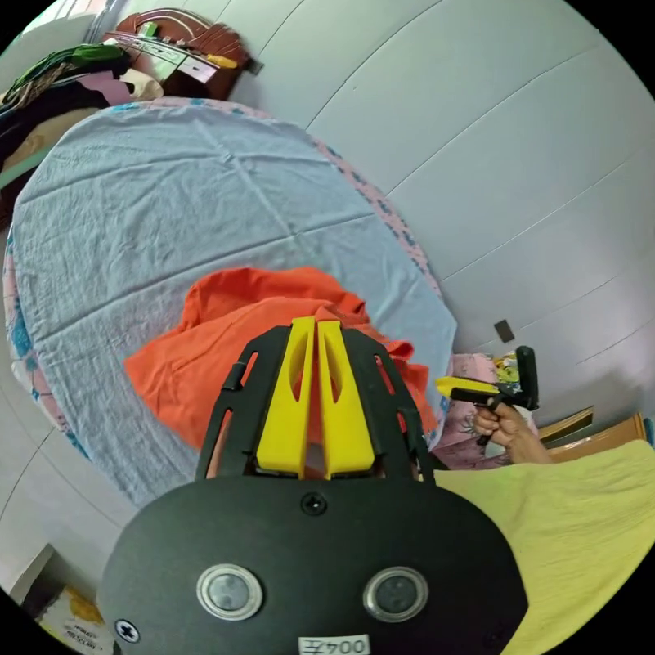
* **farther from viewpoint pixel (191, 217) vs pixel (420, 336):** Pixel (420, 336).
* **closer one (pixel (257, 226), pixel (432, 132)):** Pixel (257, 226).
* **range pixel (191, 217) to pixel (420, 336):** 31 inches.
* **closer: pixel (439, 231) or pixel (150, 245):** Pixel (150, 245).
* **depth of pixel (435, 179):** 44 inches.
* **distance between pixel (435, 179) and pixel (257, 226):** 47 inches.
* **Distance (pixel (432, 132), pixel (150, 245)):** 57 inches.
